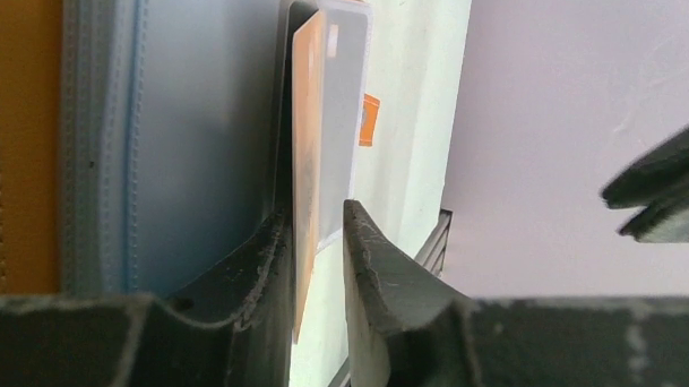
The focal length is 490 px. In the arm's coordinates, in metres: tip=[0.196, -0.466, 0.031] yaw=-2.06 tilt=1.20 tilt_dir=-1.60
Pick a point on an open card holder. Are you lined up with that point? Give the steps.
Open card holder: at (11, 104)
Where the gripper would land if it went straight down: (254, 195)
Gap right in the image ≈ -0.069 m
Gap up in the image ≈ 0.056 m
Image right, in the arm's axes = (cos(yaw), sin(yaw)) = (cos(-2.06), sin(-2.06)) = (-0.470, -0.883)
Image up, in the arm's axes = (-sin(yaw), cos(yaw)) = (0.883, -0.470)
Move = gap right * image right + gap up * image up = -0.069 * (-0.470, -0.883) + 0.056 * (0.883, -0.470) = (0.082, 0.035) m
Goal = tip + move = (0.196, -0.466) + (0.082, 0.035) = (0.278, -0.431) m
Distance to move = sqrt(0.082^2 + 0.035^2) = 0.089 m
Lined up (within 0.02 m)? 0.089 >= 0.02, so no
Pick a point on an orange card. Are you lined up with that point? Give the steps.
Orange card: at (307, 104)
Where the gripper would land if it went straight down: (254, 195)
Gap right in the image ≈ 0.007 m
Gap up in the image ≈ 0.031 m
Image right, in the arm's axes = (cos(yaw), sin(yaw)) = (cos(-2.06), sin(-2.06)) = (-0.470, -0.883)
Image up, in the arm's axes = (-sin(yaw), cos(yaw)) = (0.883, -0.470)
Move = gap right * image right + gap up * image up = 0.007 * (-0.470, -0.883) + 0.031 * (0.883, -0.470) = (0.024, -0.021) m
Goal = tip + move = (0.196, -0.466) + (0.024, -0.021) = (0.220, -0.487) m
Distance to move = sqrt(0.024^2 + (-0.021)^2) = 0.032 m
Lined up (within 0.02 m)? 0.032 >= 0.02, so no
